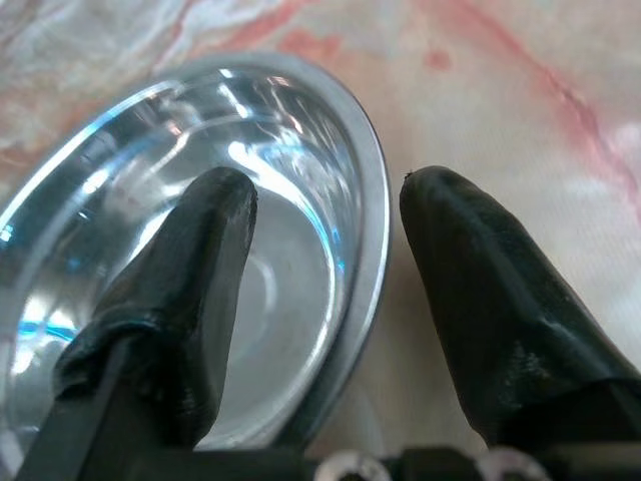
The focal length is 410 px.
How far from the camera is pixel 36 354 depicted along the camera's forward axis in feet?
0.45

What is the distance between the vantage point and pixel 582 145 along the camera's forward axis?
0.12 meters

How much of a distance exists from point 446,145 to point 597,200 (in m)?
0.05

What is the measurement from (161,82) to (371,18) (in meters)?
0.10

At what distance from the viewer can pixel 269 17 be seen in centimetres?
22.4

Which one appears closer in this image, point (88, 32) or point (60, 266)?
point (60, 266)

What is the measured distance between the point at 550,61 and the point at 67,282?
0.19 m

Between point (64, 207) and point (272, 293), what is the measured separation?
0.302ft

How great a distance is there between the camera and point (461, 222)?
0.232 feet

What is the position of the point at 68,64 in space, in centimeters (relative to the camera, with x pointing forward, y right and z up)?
(31.3, -19.5, 13.3)

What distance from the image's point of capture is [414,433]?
96mm

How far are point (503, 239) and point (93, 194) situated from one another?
15.2 cm

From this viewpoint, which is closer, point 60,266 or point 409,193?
point 409,193

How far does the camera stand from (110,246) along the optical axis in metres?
0.16

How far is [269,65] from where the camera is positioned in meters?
0.12

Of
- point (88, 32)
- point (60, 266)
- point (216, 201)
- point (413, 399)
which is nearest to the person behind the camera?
point (216, 201)

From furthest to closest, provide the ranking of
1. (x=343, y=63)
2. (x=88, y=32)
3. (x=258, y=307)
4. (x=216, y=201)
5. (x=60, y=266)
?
(x=88, y=32) > (x=343, y=63) > (x=60, y=266) > (x=258, y=307) > (x=216, y=201)

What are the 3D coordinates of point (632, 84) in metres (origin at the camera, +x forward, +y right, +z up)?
(0.122, 0.096, 0.046)

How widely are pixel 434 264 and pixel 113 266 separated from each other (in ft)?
0.44

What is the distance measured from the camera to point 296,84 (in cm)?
11.3

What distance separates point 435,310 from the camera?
8.4 cm

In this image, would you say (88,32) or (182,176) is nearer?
(182,176)

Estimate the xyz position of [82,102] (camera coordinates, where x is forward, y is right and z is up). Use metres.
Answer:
(0.271, -0.159, 0.090)
